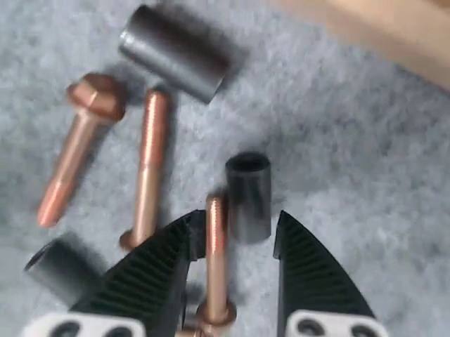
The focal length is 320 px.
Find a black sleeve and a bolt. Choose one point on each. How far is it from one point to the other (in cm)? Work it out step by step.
Black sleeve: pixel (247, 197), depth: about 12.4 cm
Bolt: pixel (216, 260), depth: about 14.7 cm
Difference in the image plane: about 3.4 cm
Depth difference = 14.7 - 12.4 = 2.3 cm
Straight-line distance = sqrt(difference in the image plane^2 + depth difference^2) = sqrt(3.4^2 + 2.3^2) = 4.1 cm
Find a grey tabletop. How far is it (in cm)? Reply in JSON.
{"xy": [351, 140], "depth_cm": 13.1}
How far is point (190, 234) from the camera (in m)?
0.12
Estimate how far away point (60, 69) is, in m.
0.12
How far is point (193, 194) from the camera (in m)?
0.14
